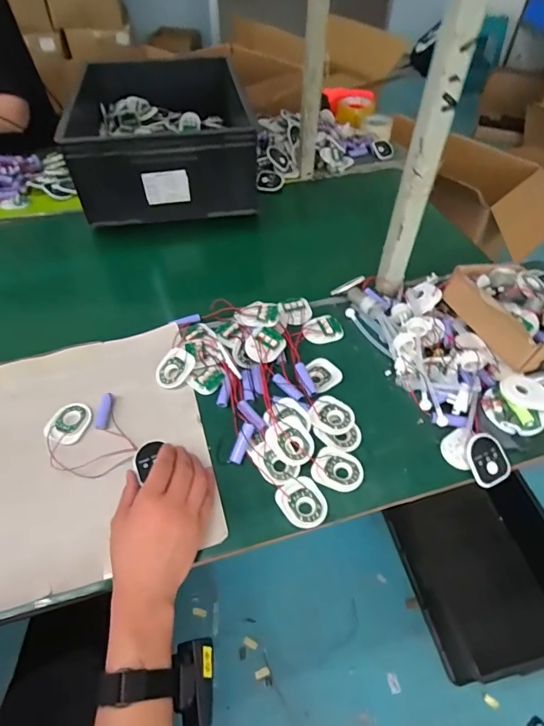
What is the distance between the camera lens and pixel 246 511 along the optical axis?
506 millimetres

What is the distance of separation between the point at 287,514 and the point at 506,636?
0.956m

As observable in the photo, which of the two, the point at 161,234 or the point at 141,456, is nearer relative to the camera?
the point at 141,456

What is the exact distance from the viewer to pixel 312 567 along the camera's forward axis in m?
1.201

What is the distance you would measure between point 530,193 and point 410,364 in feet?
4.588

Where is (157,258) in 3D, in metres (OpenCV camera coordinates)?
(-0.248, -0.227, 0.951)

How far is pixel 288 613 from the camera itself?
1.143 meters

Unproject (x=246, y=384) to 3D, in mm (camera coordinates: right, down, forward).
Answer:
(-35, 30, 605)

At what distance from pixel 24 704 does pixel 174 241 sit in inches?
31.01

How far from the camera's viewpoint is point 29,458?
552 millimetres

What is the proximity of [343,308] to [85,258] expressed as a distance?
57.6 centimetres

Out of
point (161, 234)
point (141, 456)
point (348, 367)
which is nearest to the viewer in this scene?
point (141, 456)

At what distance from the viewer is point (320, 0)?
79.7 centimetres

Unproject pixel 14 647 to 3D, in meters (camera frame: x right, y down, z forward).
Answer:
(-0.448, 0.494, 0.764)

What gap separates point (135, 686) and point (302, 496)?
9.19 inches

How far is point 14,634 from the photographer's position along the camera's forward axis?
2.512 ft

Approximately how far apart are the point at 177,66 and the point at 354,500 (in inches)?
41.76

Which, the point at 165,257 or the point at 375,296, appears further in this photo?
the point at 165,257

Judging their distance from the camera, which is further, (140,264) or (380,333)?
(140,264)

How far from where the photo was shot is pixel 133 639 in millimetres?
405

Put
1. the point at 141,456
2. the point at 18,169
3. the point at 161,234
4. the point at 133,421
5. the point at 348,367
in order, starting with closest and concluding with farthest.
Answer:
the point at 141,456 < the point at 133,421 < the point at 348,367 < the point at 161,234 < the point at 18,169

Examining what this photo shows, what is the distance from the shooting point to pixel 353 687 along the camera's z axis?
105.4 cm

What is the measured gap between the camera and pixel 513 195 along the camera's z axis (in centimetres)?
155.5
